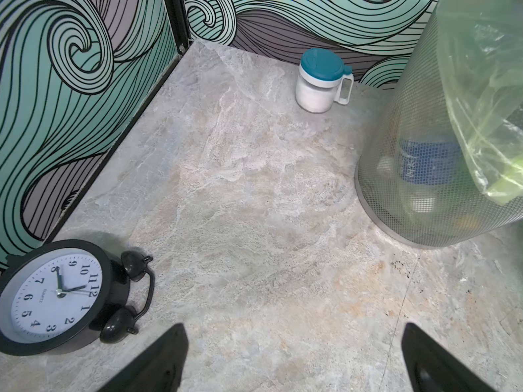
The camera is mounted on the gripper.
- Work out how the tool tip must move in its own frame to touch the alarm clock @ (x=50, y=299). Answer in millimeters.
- 252 mm to the left; 98 mm down; 108 mm forward
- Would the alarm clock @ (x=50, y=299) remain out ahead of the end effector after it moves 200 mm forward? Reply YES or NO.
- NO
